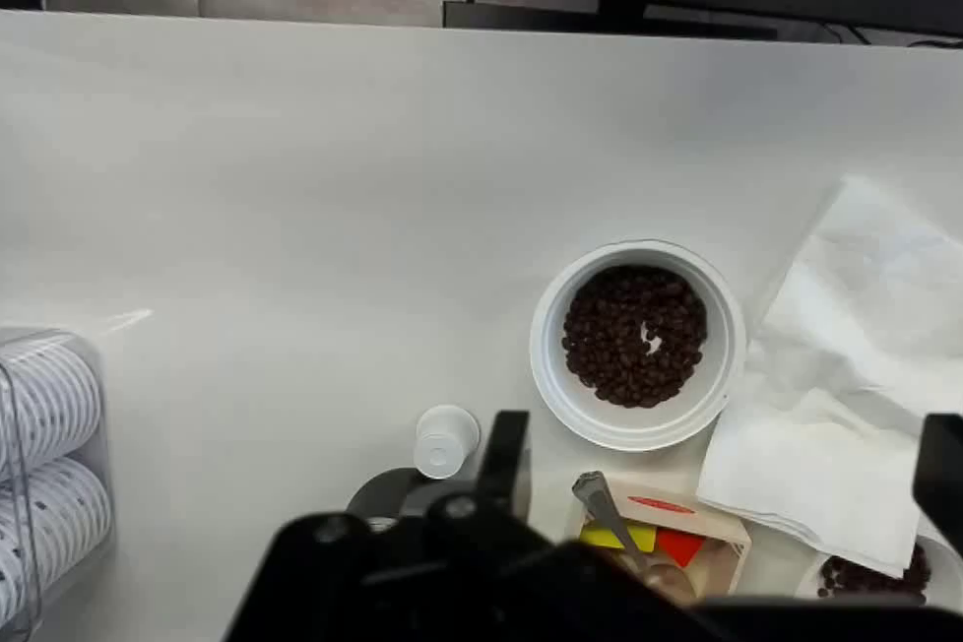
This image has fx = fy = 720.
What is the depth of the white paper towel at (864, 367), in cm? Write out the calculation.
Actual span ≈ 26.0 cm
Edge pixels: (794, 534), (927, 222)
Span in pixels = √((927 − 794)² + (534 − 222)²) = 339 px
Depth = focal length × actual span / span in pixels = 720 × 26.0 / 339 = 55.2 cm
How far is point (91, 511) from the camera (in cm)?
56.3
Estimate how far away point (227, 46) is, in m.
0.514
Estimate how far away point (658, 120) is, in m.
0.532
